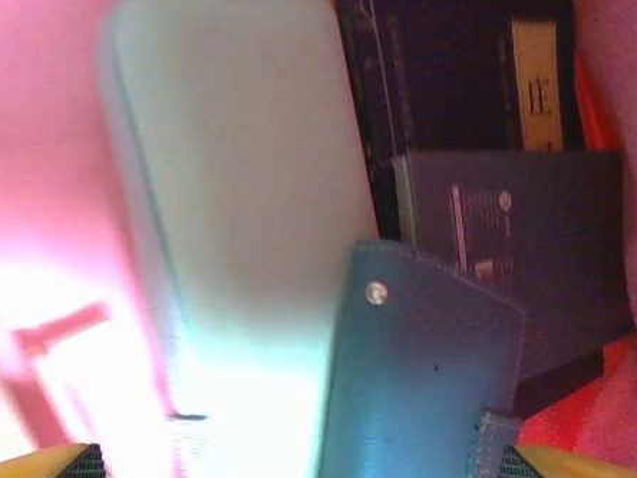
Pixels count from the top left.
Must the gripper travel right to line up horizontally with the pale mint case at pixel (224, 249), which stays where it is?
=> No
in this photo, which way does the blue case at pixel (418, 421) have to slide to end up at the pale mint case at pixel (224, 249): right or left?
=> Left
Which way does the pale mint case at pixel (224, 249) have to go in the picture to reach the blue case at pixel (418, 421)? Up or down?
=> Down
